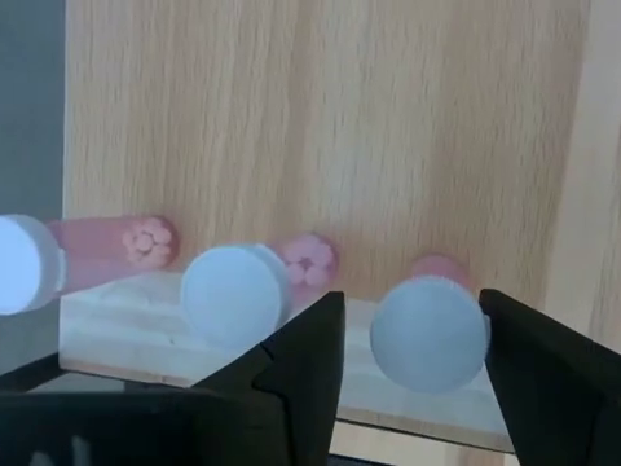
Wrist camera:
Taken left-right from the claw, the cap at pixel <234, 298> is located 4.3 centimetres left.
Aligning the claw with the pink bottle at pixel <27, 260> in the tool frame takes 10.0 centimetres left and 1.3 centimetres up.
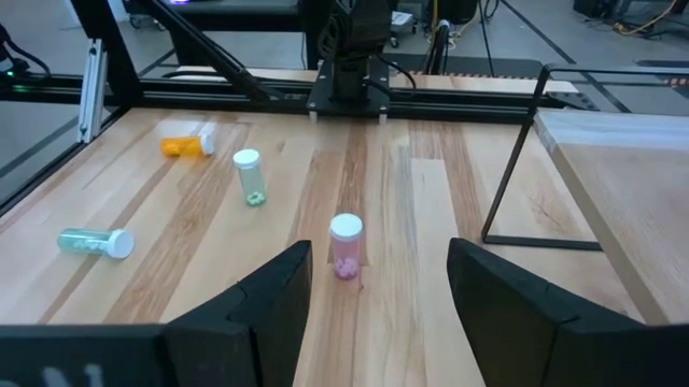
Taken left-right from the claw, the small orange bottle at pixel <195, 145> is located 21.5 centimetres left.
